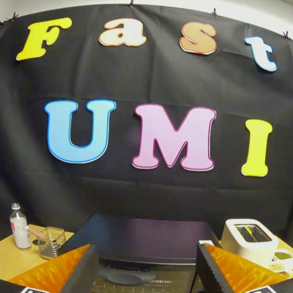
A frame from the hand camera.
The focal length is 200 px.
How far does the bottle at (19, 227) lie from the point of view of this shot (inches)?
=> 20 inches
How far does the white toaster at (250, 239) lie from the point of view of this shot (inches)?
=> 17 inches
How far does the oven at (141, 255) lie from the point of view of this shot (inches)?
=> 12 inches
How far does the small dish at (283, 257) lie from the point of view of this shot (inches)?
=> 19 inches
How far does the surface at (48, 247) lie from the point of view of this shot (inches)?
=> 21 inches
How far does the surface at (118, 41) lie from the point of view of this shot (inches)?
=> 35 inches
